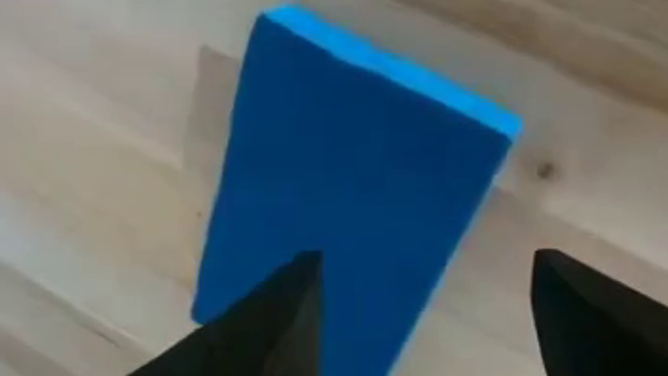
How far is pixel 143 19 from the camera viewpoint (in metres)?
0.17

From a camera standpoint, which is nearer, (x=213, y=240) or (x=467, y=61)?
(x=467, y=61)

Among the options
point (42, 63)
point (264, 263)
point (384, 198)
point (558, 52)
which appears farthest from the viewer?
point (42, 63)

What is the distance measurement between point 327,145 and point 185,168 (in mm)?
58

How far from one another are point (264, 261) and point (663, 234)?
10.2 centimetres

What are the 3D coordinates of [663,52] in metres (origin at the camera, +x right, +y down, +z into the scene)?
(0.064, -0.026, 0.115)

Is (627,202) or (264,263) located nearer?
(627,202)

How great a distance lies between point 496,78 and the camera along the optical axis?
0.13 meters

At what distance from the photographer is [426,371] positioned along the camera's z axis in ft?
0.60

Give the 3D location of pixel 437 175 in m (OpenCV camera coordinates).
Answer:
(0.024, -0.003, 0.138)

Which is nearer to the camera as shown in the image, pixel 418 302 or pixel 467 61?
pixel 467 61

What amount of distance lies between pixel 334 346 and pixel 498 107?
0.274 ft

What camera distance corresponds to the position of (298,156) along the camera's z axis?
0.16 metres

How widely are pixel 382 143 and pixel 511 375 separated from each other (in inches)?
3.05

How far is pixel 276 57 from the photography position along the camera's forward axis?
0.473 feet

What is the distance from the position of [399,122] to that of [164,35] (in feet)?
0.24

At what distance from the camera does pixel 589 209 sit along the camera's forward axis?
13.6 cm

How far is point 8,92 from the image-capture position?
211mm

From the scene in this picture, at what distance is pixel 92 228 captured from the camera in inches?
8.82

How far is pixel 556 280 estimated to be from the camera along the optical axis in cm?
9.3

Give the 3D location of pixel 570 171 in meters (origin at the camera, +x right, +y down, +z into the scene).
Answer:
(0.053, -0.004, 0.134)

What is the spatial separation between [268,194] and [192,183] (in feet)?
0.12

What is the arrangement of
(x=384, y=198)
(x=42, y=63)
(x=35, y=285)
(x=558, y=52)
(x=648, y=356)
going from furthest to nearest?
(x=35, y=285)
(x=42, y=63)
(x=384, y=198)
(x=558, y=52)
(x=648, y=356)
